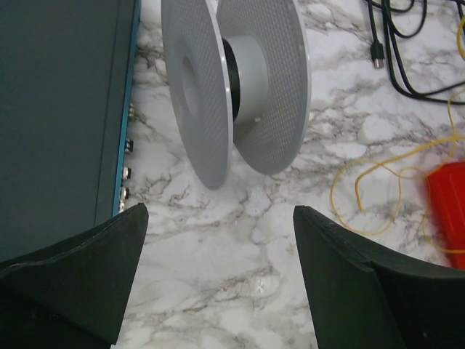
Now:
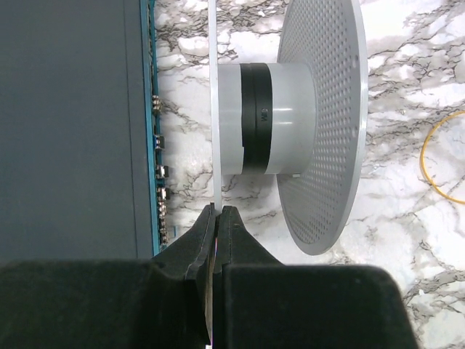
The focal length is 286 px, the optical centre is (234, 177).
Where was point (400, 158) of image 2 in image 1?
[317, 192]
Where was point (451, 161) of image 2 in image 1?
[350, 199]
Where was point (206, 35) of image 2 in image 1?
hidden
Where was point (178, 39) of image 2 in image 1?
[156, 60]
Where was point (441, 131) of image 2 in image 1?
[345, 176]
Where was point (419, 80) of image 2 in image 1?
[335, 136]
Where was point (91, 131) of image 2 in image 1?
[64, 123]
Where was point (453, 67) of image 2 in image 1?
[356, 132]
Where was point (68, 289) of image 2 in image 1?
on the gripper
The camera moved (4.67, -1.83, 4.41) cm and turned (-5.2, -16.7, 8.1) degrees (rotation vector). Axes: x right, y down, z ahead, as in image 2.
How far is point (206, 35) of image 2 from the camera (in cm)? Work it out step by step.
Same point in image 1: hidden, so can't triangulate
Depth ≈ 32.0 cm
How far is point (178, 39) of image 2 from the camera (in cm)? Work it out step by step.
Same point in image 1: (156, 60)
Lens distortion: small
Corrected for the turn = (156, 60) rotated by (5.2, 16.7, -8.1) degrees = (222, 41)
Disparity in x = 222 - 178 = 44 px
Pixels from centre = 222 - 234 = -12 px
Depth = (focal length × move right - pixels from centre × move ahead) / disparity = (286 × 4.67 - (-12) × 4.41) / 44 = (1335.62 - (-52.92)) / 44 = 1388.54 / 44 = 31.6 cm
